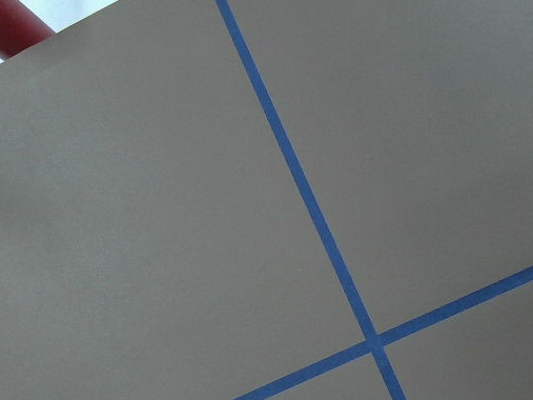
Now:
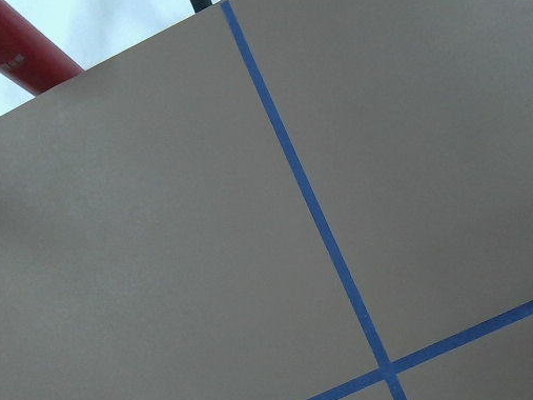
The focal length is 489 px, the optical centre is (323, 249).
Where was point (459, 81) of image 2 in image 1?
[451, 41]
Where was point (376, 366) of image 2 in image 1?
[363, 339]
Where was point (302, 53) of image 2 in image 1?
[285, 11]
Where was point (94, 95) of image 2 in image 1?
[66, 58]
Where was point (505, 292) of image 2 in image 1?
[496, 261]
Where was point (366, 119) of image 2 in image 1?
[352, 81]
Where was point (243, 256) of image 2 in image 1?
[224, 226]
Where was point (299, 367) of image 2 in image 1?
[282, 341]
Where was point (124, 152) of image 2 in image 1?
[98, 118]
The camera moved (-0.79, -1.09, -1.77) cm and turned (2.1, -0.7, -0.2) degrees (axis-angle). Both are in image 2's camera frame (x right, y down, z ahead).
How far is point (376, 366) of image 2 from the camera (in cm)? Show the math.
In image 1: (363, 339)
Lens distortion: small
Without the rotation = (363, 339) rotated by (-2.1, 0.7, 0.2) degrees = (369, 358)
Parallax in y = 358 − 366 = -8 px, too small to triangulate
Depth by eye ≈ 40.1 cm
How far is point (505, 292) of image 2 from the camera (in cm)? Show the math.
In image 1: (496, 261)
Lens distortion: small
Without the rotation = (496, 261) rotated by (-2.1, 0.7, 0.2) degrees = (503, 280)
Parallax in y = 280 − 292 = -12 px
Pixels from centre = 280 − 249 = 31 px
Depth = (focal length × move down − pixels from centre × move ahead) / parallax = (489 × (-1.09) − 31 × (-1.77)) / (-12) = (-533.01 − (-54.87)) / (-12) = -478.14 / (-12) = 39.8 cm
